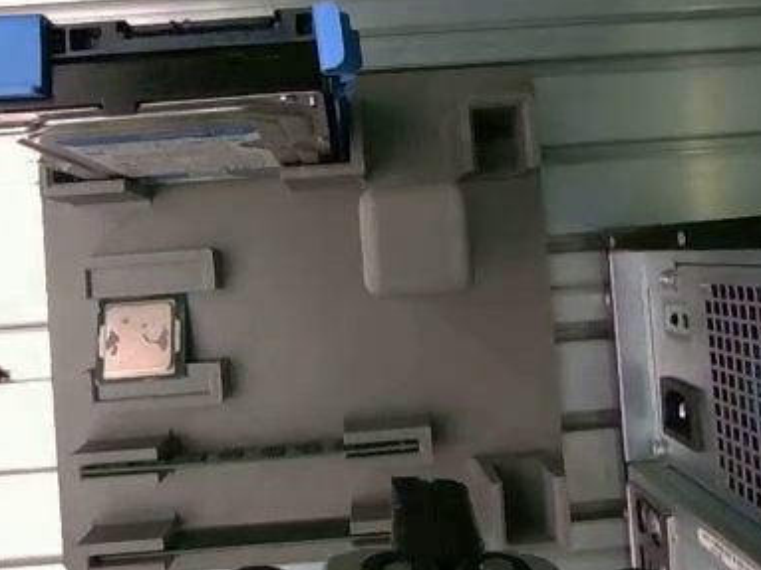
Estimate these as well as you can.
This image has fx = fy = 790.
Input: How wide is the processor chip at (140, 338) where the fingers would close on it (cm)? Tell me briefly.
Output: Somewhere near 3.5 cm.
